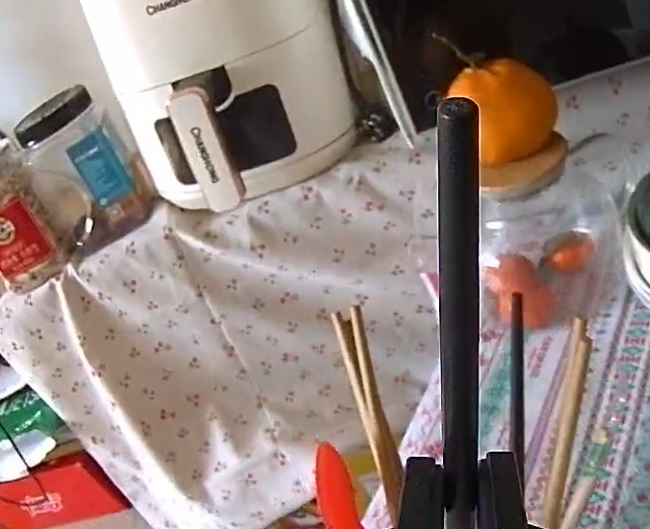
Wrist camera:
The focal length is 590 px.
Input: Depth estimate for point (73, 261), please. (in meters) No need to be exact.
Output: Estimated at 0.72m.
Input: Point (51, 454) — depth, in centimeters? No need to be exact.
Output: I'd say 84cm.
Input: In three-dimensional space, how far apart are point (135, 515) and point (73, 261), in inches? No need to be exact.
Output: It comes to 18in.
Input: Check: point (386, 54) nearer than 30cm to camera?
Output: No.
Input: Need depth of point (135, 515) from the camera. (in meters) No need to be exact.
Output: Roughly 0.98m.
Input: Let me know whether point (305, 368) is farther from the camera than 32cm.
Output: Yes.
